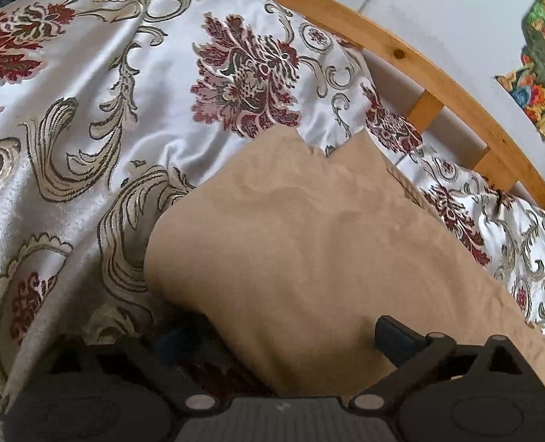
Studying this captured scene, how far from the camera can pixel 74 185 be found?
0.131 metres

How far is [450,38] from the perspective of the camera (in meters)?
0.418

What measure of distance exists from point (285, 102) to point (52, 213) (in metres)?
0.269

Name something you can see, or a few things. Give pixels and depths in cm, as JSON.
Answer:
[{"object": "white floral bedspread", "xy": [100, 108], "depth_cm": 15.2}]

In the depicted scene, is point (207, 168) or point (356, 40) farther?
point (356, 40)

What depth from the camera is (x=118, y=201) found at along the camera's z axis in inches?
5.53

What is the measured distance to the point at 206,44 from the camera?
0.234m

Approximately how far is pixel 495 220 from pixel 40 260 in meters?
0.579

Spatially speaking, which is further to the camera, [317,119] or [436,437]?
[317,119]

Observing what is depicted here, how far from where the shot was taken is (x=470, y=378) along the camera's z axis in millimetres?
54

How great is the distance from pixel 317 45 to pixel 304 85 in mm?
91

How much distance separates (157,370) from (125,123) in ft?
0.543

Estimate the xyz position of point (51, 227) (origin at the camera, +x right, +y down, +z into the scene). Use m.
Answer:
(-0.111, 0.000, 0.113)

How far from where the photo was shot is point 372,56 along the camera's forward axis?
448 mm

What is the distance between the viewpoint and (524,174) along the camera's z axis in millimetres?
456

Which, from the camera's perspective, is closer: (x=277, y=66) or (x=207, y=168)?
(x=207, y=168)

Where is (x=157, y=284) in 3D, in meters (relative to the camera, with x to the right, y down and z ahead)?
(-0.057, 0.031, 0.132)

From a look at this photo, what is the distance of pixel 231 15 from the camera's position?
10.36 inches
